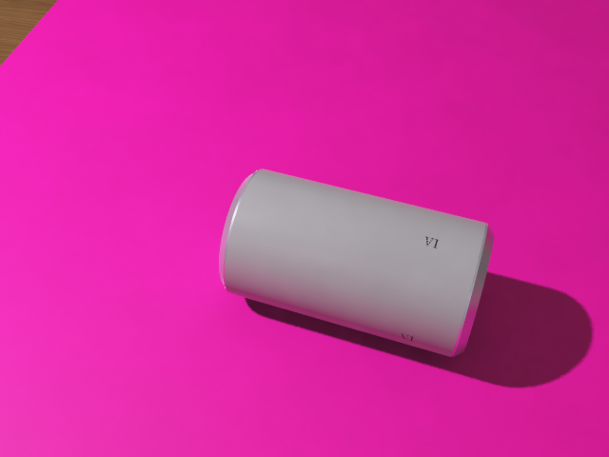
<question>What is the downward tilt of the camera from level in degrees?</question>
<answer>45 deg</answer>
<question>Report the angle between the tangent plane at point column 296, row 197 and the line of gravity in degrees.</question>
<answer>88 deg</answer>
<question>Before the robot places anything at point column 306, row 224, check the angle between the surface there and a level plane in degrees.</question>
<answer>25 deg</answer>
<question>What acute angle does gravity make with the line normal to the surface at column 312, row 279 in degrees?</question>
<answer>68 deg</answer>
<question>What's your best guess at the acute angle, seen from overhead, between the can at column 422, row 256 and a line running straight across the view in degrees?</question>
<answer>18 deg</answer>
